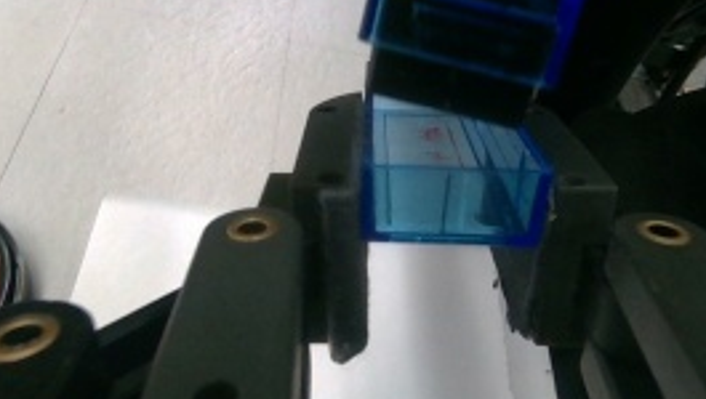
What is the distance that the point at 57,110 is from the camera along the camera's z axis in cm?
22.8

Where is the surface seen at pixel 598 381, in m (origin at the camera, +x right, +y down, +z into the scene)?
(0.036, 0.027, 0.083)

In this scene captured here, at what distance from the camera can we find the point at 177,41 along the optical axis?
26.3cm

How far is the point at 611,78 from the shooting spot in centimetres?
43.0

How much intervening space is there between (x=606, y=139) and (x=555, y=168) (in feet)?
0.795

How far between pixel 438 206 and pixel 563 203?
19 millimetres

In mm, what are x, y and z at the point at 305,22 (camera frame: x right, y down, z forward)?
(-23, -88, 290)

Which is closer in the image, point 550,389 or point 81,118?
point 550,389

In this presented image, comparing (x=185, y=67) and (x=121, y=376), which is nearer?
(x=121, y=376)

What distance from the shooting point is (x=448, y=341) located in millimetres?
205

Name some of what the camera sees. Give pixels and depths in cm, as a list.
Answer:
- paper (408,371): 19.6 cm

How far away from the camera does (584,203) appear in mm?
84

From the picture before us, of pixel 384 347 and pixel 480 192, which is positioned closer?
pixel 480 192

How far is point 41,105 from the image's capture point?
228 mm

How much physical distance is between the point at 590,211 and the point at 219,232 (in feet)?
0.176

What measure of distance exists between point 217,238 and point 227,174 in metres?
0.152

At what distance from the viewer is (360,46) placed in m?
0.290

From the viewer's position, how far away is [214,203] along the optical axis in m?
0.219
